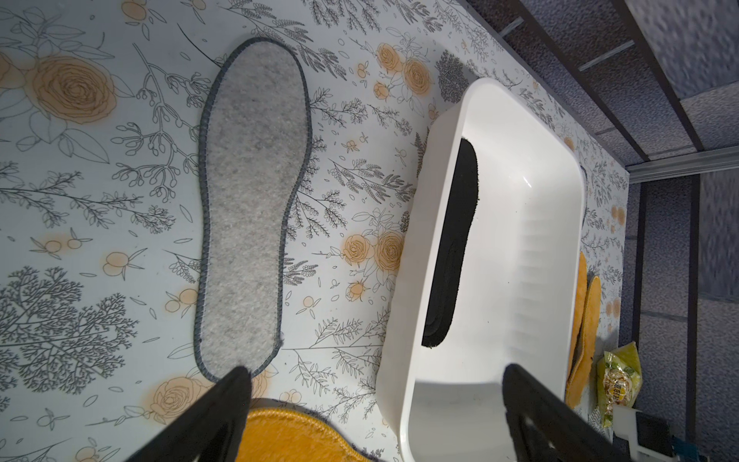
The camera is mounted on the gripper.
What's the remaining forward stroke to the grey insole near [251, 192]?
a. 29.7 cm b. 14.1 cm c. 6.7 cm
b. 14.1 cm

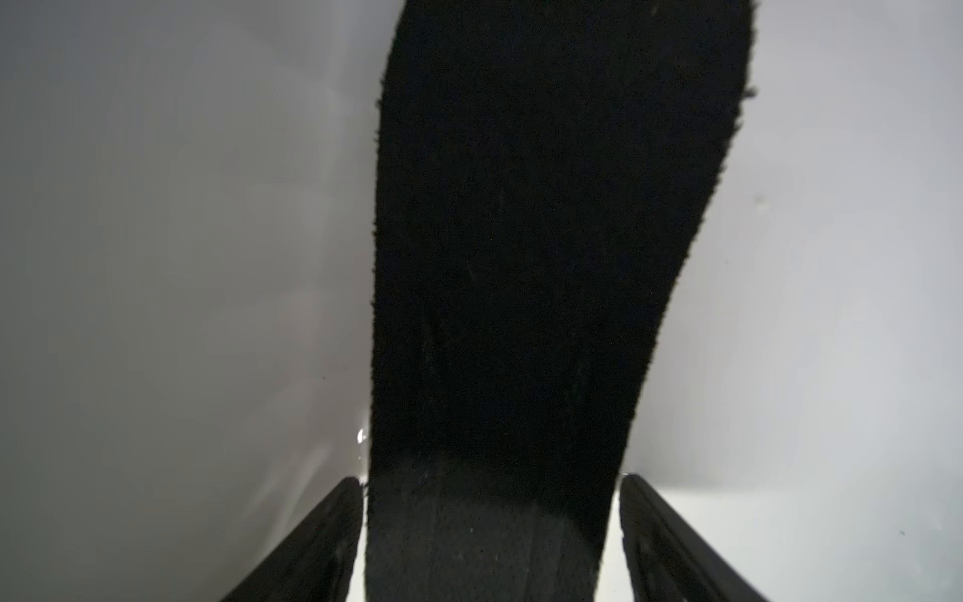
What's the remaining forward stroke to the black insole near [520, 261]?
1.5 cm.

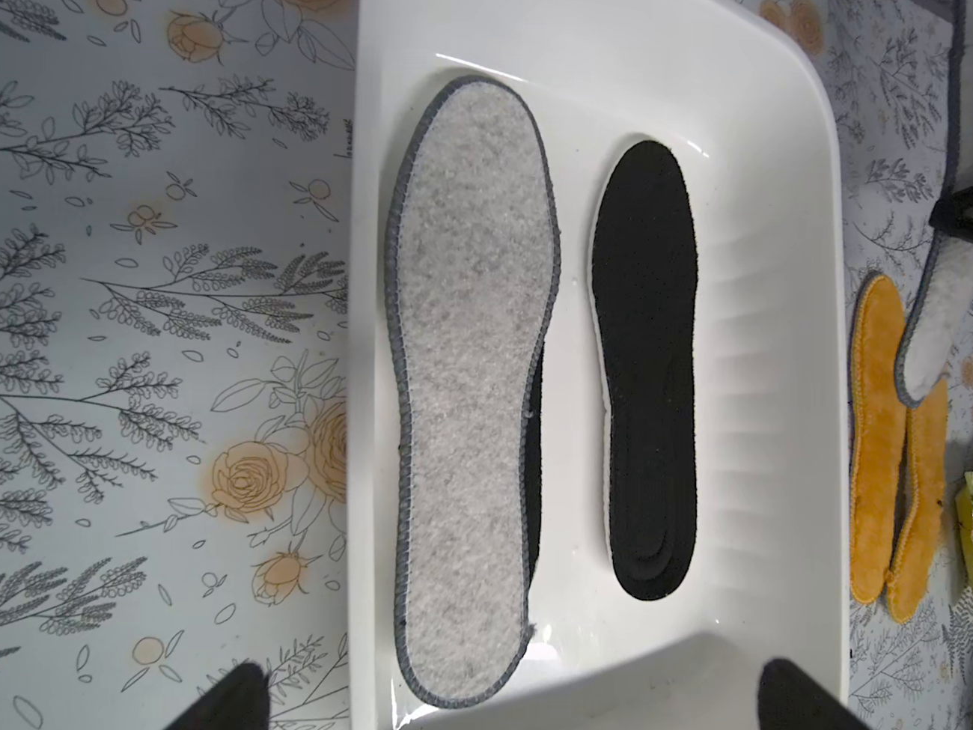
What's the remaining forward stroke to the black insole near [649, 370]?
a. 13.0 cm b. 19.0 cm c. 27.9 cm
b. 19.0 cm

